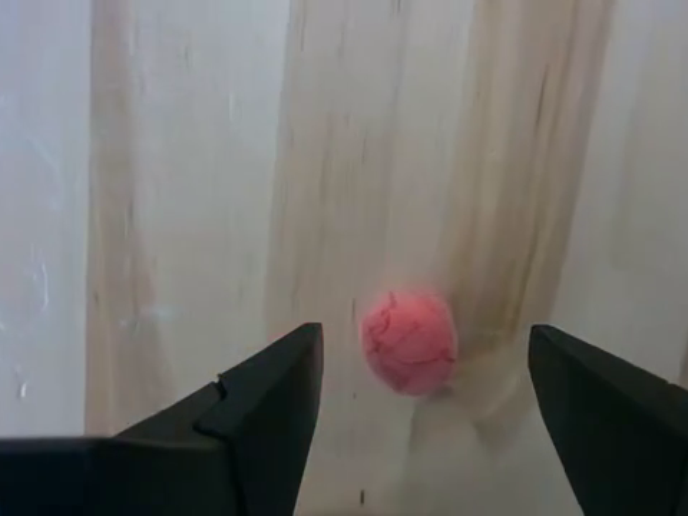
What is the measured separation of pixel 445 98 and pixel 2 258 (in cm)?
11.2

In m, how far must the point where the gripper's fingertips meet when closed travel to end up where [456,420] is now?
0.027

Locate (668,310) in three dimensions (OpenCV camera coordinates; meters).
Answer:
(0.084, 0.014, 0.112)

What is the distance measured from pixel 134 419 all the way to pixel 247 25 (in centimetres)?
10.0

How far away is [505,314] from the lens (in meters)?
0.114

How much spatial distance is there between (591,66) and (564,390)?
75mm

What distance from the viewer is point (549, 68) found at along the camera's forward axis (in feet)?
0.343

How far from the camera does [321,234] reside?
0.371 feet

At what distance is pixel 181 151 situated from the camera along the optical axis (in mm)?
111

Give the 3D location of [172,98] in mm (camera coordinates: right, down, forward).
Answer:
(-39, -36, 110)

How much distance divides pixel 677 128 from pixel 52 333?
161 mm

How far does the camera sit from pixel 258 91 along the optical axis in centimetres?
10.9

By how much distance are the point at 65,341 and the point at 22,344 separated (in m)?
0.010

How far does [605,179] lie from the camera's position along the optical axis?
4.25 inches

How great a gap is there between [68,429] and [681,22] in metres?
0.180

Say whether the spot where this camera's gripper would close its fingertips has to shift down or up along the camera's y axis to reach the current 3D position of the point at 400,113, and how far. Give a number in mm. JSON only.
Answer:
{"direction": "up", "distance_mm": 54}

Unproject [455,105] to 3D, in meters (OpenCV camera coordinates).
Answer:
(0.026, -0.036, 0.107)

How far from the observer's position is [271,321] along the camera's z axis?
0.383 feet

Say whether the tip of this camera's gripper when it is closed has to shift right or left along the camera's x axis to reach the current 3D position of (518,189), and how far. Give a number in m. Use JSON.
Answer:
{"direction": "right", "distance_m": 0.022}

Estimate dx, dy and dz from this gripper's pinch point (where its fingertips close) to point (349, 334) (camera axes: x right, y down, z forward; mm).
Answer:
(-19, -1, 9)

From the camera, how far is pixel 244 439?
6.3 cm

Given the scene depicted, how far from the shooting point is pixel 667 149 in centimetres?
10.6
